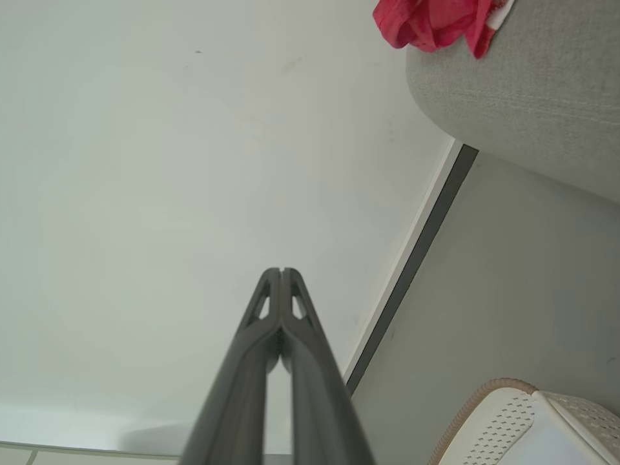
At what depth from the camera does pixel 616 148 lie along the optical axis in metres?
0.180

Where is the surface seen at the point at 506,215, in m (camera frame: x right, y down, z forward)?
(0.364, -0.031, 0.609)

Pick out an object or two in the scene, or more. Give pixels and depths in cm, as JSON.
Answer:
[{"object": "seat", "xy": [569, 110], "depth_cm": 19.5}]

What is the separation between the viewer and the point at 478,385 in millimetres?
582

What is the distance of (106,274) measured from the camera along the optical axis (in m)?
0.686

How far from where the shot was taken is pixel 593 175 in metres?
0.218

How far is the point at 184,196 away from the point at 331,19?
16.59 inches

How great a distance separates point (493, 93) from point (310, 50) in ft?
1.336

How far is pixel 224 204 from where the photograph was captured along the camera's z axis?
662mm

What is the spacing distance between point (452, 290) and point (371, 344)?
31.9cm

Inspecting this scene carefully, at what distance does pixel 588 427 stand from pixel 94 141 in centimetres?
82.4

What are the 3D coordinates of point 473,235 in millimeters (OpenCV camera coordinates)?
(337, 7, 678)

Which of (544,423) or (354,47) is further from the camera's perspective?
(354,47)

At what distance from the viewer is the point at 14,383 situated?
2.543ft

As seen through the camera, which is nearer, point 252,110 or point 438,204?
point 252,110

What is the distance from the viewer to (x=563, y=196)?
51.4cm

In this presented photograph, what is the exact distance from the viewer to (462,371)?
62.5 cm

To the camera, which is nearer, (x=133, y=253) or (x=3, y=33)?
(x=3, y=33)
